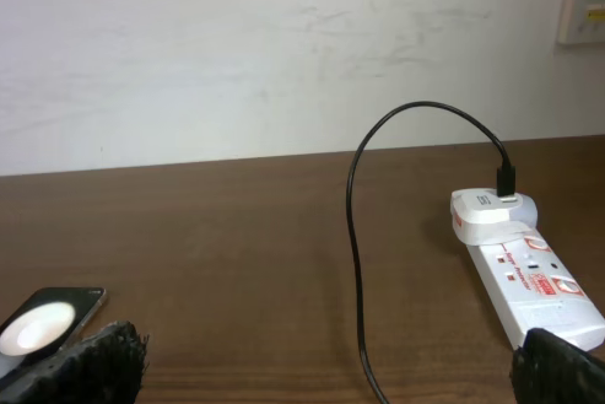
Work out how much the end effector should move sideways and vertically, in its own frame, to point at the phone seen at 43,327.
9.7 inches left, then 6.5 inches down.
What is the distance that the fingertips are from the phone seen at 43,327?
13.7 inches.
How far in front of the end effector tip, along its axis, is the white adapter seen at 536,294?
6.8 inches.
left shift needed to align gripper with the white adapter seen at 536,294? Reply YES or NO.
NO.
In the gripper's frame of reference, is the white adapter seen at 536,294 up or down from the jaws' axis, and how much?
4.7 inches down.
